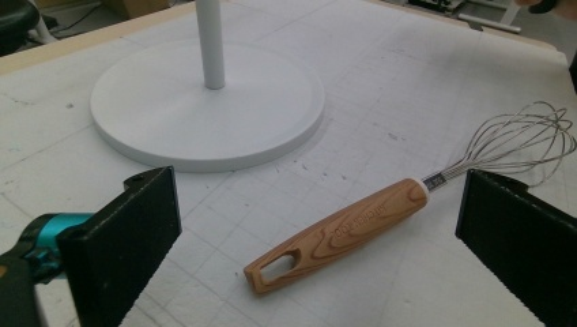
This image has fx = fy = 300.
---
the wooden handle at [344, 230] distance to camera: 6.6 inches.
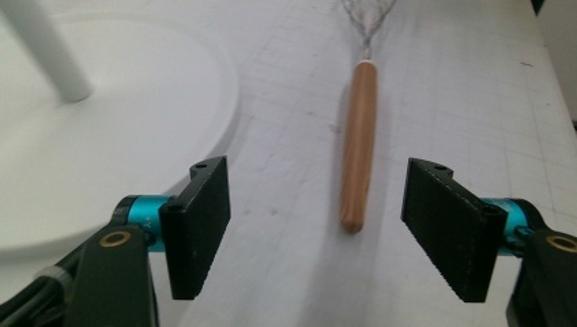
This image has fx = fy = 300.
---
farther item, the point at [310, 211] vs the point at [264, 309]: The point at [310, 211].
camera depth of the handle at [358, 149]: 6.7 inches.
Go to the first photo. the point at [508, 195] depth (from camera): 3.1 inches.
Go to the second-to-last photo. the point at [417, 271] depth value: 6.8 inches.
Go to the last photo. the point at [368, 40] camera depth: 10.4 inches.
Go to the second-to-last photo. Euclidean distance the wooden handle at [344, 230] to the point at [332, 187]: 2.1 inches.
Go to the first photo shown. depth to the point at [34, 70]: 11.6 inches.
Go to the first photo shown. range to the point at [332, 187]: 8.5 inches.
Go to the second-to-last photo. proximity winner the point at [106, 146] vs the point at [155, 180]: The point at [155, 180].
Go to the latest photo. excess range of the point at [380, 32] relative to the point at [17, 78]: 3.2 inches.
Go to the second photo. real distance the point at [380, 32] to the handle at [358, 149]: 6.5 inches.
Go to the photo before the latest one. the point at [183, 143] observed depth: 8.6 inches.
